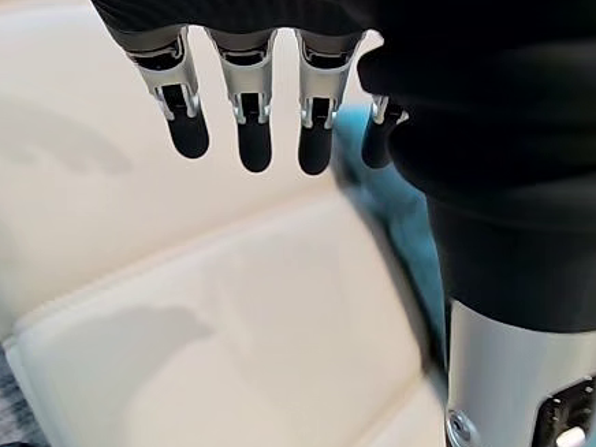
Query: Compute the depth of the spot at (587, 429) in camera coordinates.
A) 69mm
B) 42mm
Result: A)
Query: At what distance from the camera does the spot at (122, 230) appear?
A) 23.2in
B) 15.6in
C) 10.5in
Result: C)
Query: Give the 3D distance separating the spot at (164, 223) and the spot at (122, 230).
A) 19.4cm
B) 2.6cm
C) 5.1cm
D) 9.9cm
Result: B)
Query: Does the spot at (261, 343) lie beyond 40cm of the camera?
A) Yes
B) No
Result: B)
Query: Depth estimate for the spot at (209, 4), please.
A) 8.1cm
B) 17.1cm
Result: A)
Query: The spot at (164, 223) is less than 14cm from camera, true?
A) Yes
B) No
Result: B)
